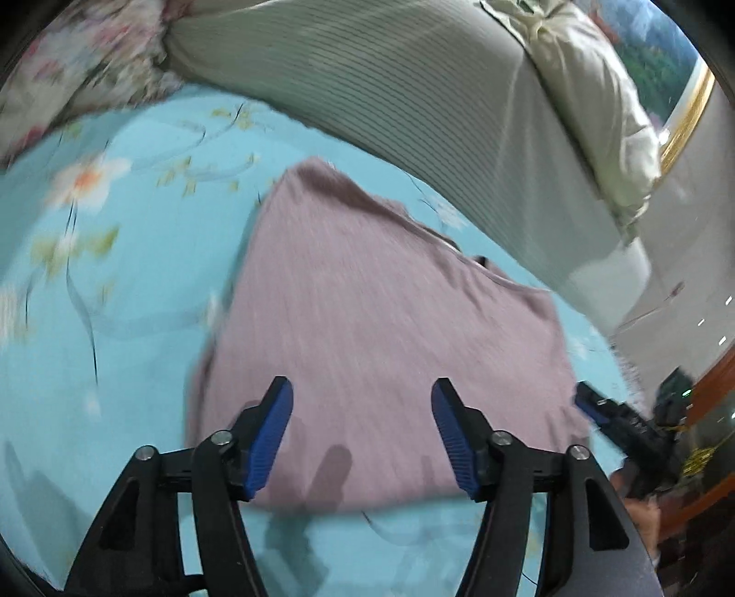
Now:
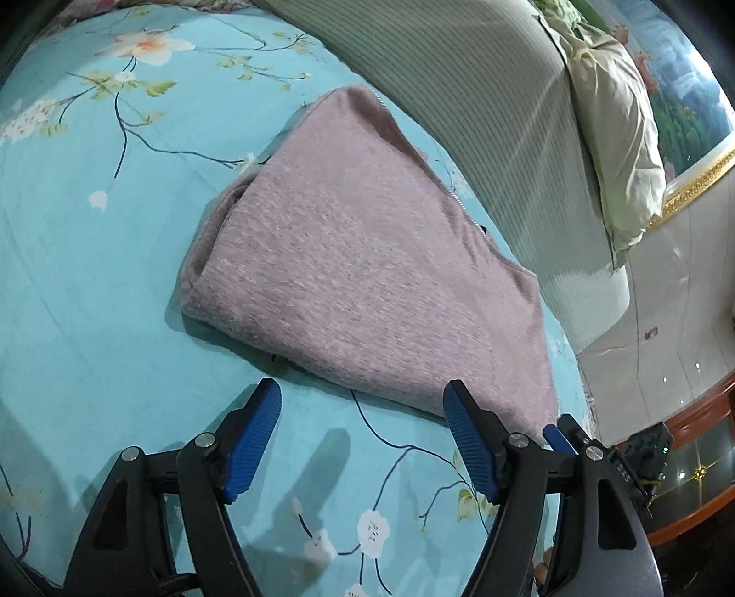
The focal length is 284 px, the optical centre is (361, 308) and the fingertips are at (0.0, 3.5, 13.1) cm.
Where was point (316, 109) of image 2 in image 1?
[269, 209]
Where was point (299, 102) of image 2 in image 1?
[253, 197]
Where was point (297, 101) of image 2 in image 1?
[250, 197]
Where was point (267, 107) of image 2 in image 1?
[218, 221]
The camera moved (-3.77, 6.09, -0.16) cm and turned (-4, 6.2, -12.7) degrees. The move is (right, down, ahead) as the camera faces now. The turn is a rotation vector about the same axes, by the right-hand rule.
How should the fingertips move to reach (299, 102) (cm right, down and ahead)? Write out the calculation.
Match in image 1: (253, 197)
Lens distortion: too large to triangulate
Estimated depth ≈ 21.8 cm
Right of the camera ≈ -6.1 cm
Down from the camera ≈ -20.1 cm
From the fingertips = (right, down, depth) - fingertips = (-6.1, -20.1, 21.8) - (0.0, 3.5, 13.1) = (-6.1, -23.6, 8.7) cm
Would the fingertips close on that exact spot? no
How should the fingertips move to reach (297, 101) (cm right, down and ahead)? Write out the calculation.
Match in image 1: (250, 197)
Lens distortion: too large to triangulate
Estimated depth ≈ 21.7 cm
Right of the camera ≈ -6.2 cm
Down from the camera ≈ -20.2 cm
From the fingertips = (right, down, depth) - fingertips = (-6.2, -20.2, 21.7) - (0.0, 3.5, 13.1) = (-6.2, -23.7, 8.6) cm
Would the fingertips close on that exact spot? no
